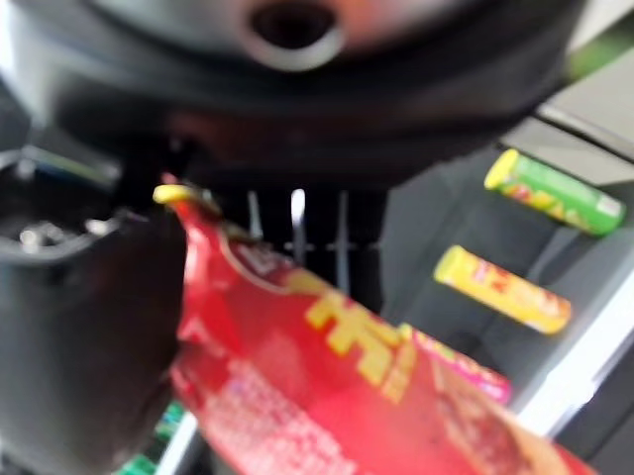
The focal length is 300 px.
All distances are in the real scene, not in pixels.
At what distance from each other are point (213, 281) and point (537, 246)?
63.0cm

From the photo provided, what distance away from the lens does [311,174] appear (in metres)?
0.069

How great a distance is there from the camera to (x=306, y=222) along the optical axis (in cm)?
9.7

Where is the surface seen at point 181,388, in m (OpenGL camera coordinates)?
(-0.033, -0.034, -0.073)

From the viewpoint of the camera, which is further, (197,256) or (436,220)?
(436,220)

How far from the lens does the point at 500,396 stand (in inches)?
17.50

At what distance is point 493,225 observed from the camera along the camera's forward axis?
54.7 centimetres

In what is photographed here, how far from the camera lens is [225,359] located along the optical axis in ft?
0.233

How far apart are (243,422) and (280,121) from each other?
6.6 cm

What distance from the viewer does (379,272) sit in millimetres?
113

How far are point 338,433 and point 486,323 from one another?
593 millimetres

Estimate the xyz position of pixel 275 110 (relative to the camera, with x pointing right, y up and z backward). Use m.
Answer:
(-0.007, 0.023, -0.049)

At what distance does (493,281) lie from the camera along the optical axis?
418 millimetres

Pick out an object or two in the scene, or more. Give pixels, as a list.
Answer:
- red can (338, 396)

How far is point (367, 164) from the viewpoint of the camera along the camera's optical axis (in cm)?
6.5

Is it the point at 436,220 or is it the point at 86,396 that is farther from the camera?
the point at 436,220

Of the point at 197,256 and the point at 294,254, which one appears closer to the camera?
the point at 197,256

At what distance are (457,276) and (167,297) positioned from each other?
1.406 ft
